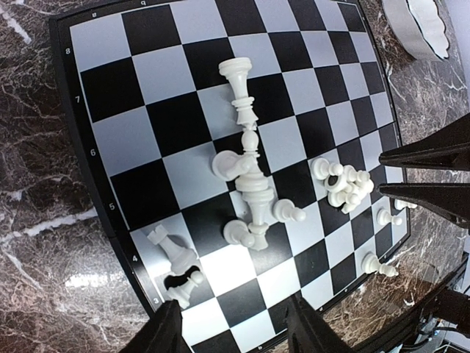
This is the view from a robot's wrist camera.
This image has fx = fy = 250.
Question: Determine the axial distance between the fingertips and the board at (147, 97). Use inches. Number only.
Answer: 3.0

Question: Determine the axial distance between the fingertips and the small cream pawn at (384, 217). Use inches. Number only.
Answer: 4.6

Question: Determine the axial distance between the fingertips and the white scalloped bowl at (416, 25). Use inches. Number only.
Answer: 7.5

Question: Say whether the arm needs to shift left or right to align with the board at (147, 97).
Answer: left

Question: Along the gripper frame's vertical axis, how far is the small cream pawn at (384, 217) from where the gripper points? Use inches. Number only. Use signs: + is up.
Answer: -1.4

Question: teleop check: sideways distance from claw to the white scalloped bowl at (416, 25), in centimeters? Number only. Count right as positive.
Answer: 21.5

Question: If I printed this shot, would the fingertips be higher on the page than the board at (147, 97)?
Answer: no

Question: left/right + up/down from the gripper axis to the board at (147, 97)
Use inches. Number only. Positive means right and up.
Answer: (-1.9, 2.9)

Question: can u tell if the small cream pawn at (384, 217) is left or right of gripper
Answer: right

